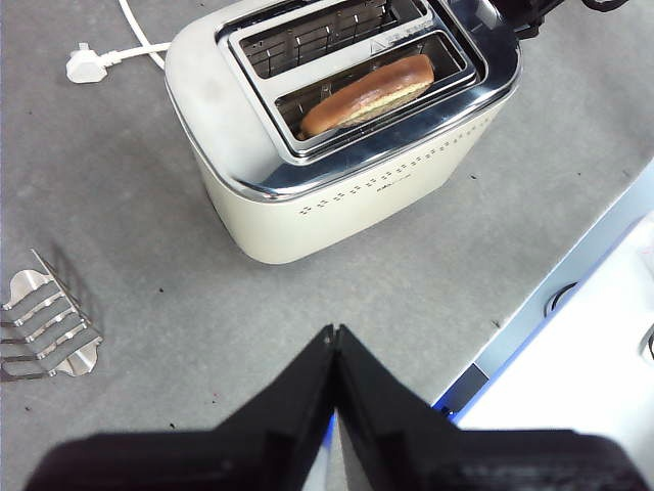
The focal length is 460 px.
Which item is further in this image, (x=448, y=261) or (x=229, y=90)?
(x=448, y=261)

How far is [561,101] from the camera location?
56.5 centimetres

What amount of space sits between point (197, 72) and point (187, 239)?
0.20 m

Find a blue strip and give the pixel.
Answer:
(552, 307)

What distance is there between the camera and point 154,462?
5.3 centimetres

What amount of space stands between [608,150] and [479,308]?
259 millimetres

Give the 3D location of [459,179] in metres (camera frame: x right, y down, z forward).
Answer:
(0.139, -0.075, 0.518)

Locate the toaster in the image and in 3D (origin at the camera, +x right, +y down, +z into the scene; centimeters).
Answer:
(336, 173), at (0.1, -4.7, 30.0)

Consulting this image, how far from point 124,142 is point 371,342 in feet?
1.08

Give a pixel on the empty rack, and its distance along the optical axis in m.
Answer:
[46, 330], 0.424 m

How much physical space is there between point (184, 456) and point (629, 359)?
20.99 inches

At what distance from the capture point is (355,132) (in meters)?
0.30

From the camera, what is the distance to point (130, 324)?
43.5cm

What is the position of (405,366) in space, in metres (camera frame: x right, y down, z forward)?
(0.068, 0.116, 0.450)

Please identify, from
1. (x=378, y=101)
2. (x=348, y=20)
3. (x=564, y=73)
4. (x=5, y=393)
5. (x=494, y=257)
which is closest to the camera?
(x=378, y=101)

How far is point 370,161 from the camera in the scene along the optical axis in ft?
1.00

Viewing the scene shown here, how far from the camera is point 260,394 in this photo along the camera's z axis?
0.299 ft

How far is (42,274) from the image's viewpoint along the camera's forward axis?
0.44m

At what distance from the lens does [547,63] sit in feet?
1.90

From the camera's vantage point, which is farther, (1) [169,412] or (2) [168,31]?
(2) [168,31]
